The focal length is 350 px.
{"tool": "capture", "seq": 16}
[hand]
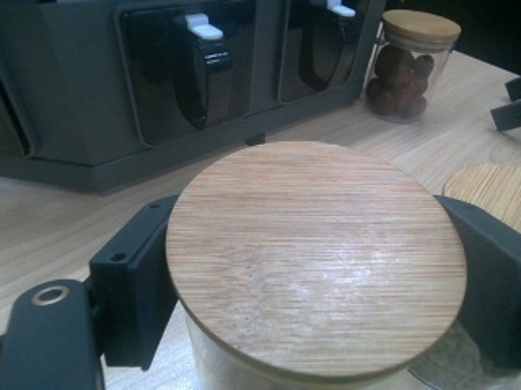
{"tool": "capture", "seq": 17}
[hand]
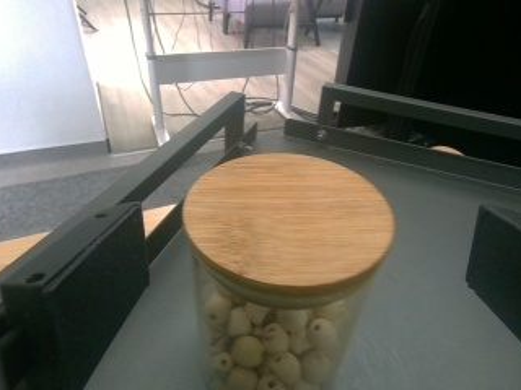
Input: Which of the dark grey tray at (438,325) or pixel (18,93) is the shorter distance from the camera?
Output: the dark grey tray at (438,325)
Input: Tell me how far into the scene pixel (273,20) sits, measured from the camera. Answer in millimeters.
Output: 2993 mm
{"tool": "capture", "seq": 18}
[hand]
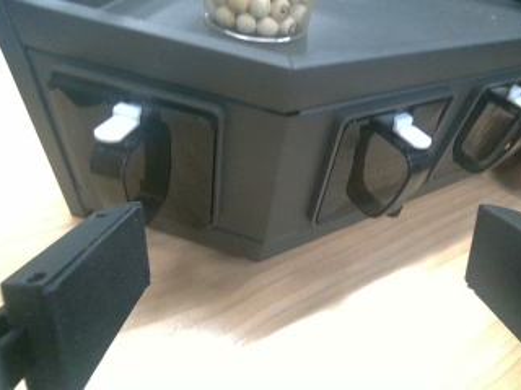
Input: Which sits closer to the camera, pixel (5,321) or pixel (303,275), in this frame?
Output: pixel (5,321)
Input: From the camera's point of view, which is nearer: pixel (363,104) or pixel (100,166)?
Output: pixel (100,166)
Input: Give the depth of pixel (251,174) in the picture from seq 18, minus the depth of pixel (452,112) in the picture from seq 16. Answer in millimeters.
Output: -118 mm
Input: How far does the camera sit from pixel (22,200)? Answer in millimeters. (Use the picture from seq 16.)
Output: 176 mm
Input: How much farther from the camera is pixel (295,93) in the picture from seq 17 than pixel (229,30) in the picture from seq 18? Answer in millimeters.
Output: 2193 mm
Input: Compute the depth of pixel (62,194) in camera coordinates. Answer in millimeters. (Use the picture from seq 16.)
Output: 181 mm
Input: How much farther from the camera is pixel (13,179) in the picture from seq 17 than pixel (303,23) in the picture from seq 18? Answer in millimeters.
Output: 1364 mm
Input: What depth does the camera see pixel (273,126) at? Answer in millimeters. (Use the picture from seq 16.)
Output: 221 mm
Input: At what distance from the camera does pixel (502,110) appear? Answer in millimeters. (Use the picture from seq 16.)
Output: 250 mm
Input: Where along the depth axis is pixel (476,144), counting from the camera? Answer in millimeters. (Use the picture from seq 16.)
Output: 244 mm
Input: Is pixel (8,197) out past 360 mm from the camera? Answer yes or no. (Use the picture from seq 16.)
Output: no
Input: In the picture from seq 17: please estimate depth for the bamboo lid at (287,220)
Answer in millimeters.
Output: 96 mm
